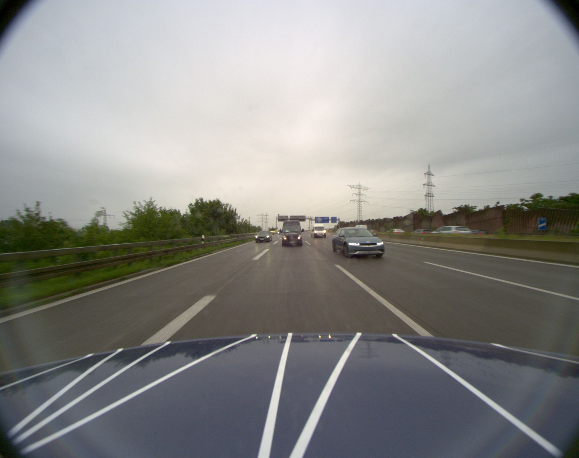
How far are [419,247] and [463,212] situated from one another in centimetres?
3163

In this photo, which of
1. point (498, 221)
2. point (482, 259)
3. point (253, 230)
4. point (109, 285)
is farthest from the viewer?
point (253, 230)

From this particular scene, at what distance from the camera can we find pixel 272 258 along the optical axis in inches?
468

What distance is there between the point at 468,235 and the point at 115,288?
20618mm

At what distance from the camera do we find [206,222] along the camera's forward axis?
85.7 feet

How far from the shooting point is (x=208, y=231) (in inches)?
1125

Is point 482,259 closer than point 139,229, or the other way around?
point 482,259

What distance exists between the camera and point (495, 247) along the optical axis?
10482 millimetres

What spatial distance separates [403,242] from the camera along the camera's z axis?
18.7 m

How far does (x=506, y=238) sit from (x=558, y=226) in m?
24.4

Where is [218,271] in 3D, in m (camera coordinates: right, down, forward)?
(-3.03, 1.68, 8.51)

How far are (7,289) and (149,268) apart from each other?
4.50 meters

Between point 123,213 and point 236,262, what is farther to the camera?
point 123,213

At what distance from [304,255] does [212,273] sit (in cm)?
616

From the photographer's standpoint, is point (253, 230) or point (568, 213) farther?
point (253, 230)

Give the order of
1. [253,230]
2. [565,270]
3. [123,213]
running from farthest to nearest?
[253,230]
[123,213]
[565,270]

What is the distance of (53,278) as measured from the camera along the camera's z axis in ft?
17.5

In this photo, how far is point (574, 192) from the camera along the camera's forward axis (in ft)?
103

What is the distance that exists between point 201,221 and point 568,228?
142ft

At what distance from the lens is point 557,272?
6.78 metres

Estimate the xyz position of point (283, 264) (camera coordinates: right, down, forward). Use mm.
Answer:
(-346, 1600, 9749)

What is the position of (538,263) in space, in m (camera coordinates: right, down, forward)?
(10.10, 1.33, 8.26)

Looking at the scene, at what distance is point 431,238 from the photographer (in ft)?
50.4
